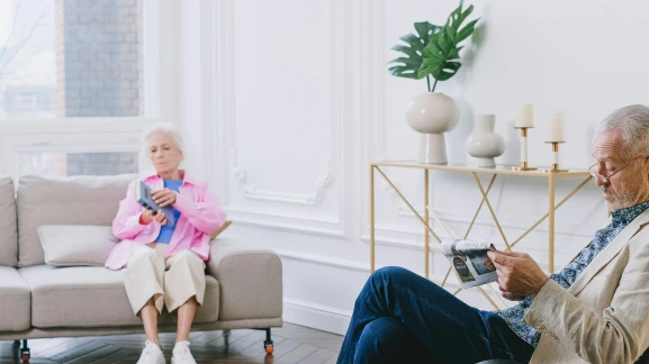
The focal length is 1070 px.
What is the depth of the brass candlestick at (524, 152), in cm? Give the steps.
Opposite edges: (527, 127), (520, 171)
True span ~ 17.7 cm
Span in pixels = sqrt((527 - 520)**2 + (171 - 127)**2) = 45 px
Distance from the camera = focal length * true span / span in pixels = 1070 * 17.7 / 45 = 420.9 cm
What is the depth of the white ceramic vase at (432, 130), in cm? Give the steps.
Opposite edges: (432, 92), (432, 163)
True span ~ 31.2 cm
Span in pixels = 163 - 92 = 71 px
Distance from the camera = focal length * true span / span in pixels = 1070 * 31.2 / 71 = 470.2 cm
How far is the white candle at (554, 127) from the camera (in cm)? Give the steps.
Opposite edges: (556, 114), (556, 143)
True span ~ 11.2 cm
Span in pixels = 143 - 114 = 29 px
Distance from the camera = focal length * true span / span in pixels = 1070 * 11.2 / 29 = 413.2 cm
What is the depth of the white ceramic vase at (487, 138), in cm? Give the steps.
Opposite edges: (485, 113), (485, 167)
True span ~ 22.5 cm
Span in pixels = 167 - 113 = 54 px
Distance from the camera = focal length * true span / span in pixels = 1070 * 22.5 / 54 = 445.8 cm
